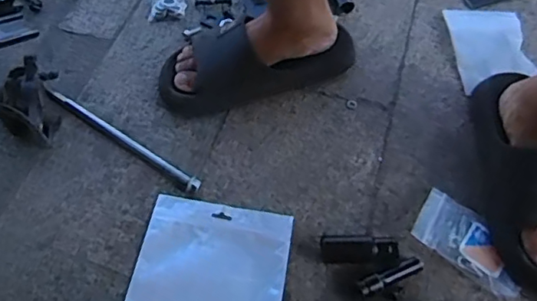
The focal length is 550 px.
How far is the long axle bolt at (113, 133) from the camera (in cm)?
70.1
